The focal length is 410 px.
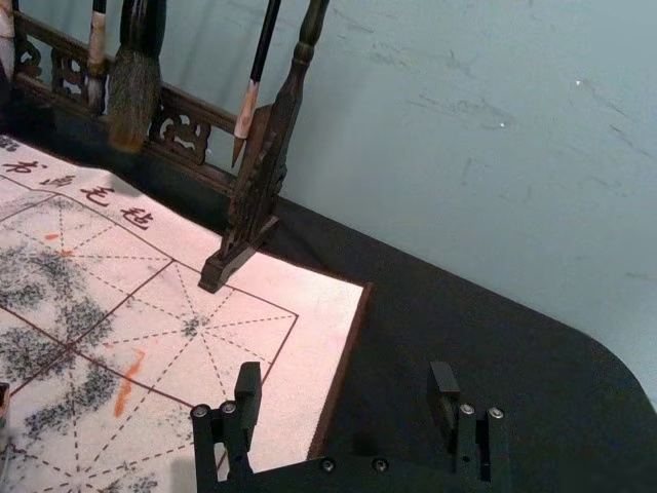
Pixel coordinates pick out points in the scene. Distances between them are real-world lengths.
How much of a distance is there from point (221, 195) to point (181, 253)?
0.095 m

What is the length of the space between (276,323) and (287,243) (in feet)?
0.326

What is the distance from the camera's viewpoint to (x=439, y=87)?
34.9cm

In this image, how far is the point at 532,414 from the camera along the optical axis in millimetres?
289

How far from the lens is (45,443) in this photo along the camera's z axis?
0.176m

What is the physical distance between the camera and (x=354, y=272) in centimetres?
35.7

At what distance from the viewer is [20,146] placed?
0.347 metres

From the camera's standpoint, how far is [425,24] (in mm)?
332

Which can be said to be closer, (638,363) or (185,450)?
(185,450)

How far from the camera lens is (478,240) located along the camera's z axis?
15.68 inches

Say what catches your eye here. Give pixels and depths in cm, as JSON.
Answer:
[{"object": "black table", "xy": [411, 298], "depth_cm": 35.3}]

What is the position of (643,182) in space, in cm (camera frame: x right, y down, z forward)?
(27.2, -5.5, 34.3)

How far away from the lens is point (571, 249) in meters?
0.380

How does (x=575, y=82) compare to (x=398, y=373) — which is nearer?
(x=398, y=373)

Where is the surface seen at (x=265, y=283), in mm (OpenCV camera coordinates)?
(-46, 28, 306)

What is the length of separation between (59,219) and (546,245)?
412 millimetres

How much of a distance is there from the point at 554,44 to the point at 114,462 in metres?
0.400

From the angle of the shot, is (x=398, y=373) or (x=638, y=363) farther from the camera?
(x=638, y=363)
